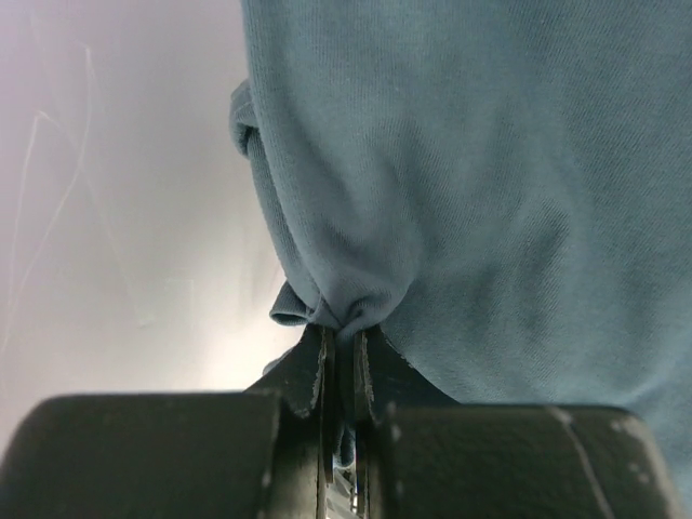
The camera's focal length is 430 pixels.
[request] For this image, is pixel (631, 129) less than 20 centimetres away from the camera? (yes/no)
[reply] Yes
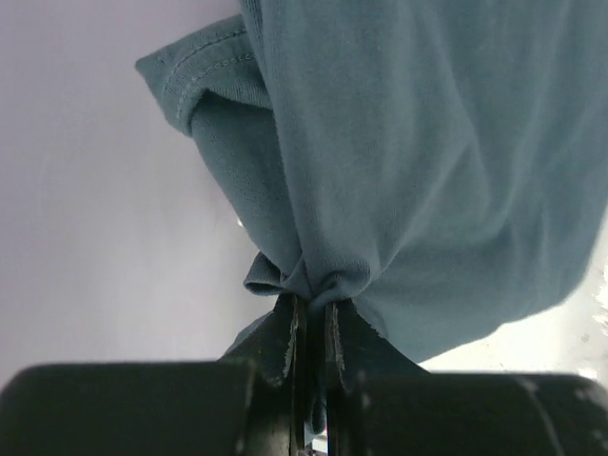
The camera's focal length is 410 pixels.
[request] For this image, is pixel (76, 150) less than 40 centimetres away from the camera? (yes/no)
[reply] Yes
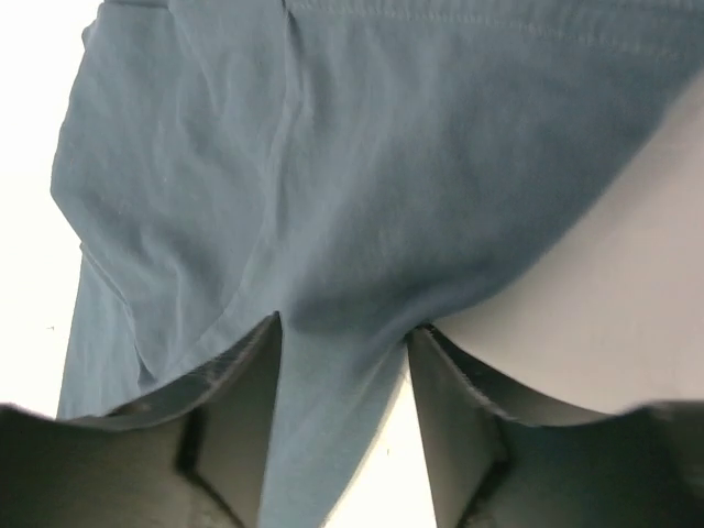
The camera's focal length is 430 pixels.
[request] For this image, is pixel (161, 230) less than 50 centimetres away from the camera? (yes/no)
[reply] Yes
